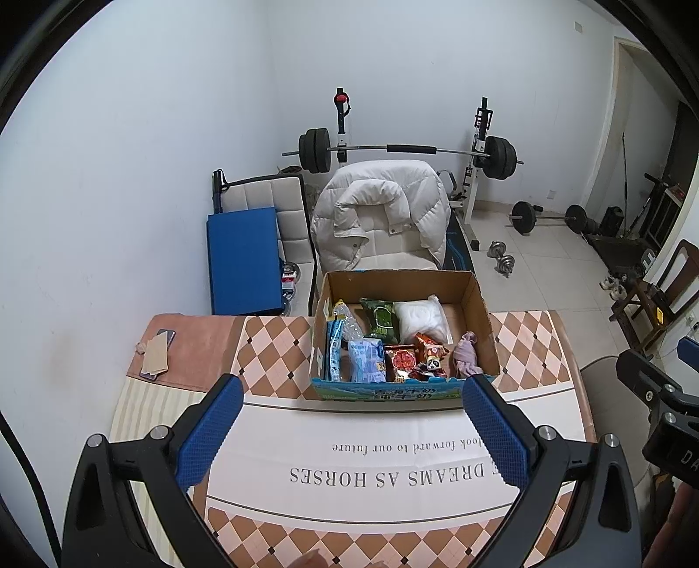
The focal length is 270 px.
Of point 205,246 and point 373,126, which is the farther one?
point 373,126

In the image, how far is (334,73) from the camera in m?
1.376

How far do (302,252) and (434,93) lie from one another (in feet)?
5.053

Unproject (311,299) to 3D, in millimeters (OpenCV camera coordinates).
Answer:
(-170, 6, 1120)

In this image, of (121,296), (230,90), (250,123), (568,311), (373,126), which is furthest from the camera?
(373,126)

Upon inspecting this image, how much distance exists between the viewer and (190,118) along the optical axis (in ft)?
2.305

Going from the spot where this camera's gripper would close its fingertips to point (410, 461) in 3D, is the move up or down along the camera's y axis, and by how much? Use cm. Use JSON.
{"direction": "down", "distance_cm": 27.0}

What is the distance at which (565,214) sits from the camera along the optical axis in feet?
6.921

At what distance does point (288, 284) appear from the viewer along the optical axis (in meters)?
1.095

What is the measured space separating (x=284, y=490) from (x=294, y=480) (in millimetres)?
29

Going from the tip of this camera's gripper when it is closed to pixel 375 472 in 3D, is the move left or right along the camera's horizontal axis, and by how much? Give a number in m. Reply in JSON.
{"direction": "right", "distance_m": 0.044}

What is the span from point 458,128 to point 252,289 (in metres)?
1.878

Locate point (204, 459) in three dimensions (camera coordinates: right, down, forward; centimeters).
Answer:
(-5.2, 5.7, 7.1)

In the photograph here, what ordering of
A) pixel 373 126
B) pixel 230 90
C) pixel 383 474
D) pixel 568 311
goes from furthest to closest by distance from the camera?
pixel 373 126 → pixel 568 311 → pixel 230 90 → pixel 383 474

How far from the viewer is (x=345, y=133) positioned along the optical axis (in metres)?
1.693

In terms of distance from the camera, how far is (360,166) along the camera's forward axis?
3.233 ft

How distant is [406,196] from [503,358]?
76.4cm

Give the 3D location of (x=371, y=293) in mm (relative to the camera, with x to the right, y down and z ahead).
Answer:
(46, -9, 626)

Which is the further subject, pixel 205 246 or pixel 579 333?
pixel 579 333

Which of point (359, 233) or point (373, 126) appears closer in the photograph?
point (359, 233)

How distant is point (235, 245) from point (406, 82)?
1.620 m

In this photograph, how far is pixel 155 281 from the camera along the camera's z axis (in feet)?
2.242

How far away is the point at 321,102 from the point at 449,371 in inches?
74.99

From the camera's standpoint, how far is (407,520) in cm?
34.5

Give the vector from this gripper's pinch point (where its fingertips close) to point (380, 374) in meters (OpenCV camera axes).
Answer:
(0.056, 0.114, 0.372)

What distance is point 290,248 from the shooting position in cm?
119.4

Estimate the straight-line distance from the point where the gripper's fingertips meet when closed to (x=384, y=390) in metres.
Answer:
0.349
